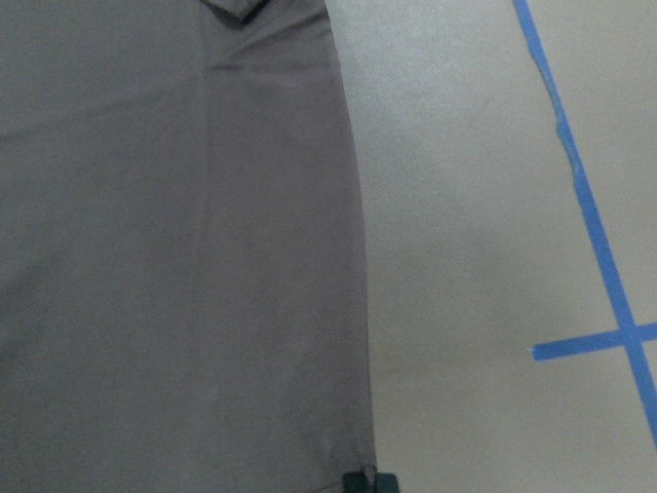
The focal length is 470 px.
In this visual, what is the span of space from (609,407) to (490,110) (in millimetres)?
211

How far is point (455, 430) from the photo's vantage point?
296mm

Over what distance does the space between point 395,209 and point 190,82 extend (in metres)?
0.18

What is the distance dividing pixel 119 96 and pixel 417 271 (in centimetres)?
26.2

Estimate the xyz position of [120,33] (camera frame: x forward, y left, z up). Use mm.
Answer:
(381, 168, 170)

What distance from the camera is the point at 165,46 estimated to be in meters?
0.37

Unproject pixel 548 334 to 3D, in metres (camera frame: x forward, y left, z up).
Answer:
(0.302, -0.139, -0.057)

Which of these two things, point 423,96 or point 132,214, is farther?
point 423,96

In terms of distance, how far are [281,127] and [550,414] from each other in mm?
262

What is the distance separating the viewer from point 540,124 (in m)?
0.34

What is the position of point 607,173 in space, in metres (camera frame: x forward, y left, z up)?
(0.320, -0.187, 0.049)

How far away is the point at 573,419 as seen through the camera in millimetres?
289

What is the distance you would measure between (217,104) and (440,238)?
18.9 cm

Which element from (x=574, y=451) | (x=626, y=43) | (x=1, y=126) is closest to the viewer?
(x=574, y=451)

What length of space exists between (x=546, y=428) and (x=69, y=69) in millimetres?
434

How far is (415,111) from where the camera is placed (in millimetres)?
351

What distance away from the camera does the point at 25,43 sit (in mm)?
395

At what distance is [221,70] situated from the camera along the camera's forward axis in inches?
14.06

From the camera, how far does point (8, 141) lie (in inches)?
14.59

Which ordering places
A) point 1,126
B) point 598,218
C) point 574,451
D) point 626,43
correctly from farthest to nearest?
point 1,126 > point 626,43 > point 598,218 > point 574,451

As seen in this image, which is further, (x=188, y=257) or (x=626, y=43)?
(x=626, y=43)

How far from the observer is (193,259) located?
310 mm
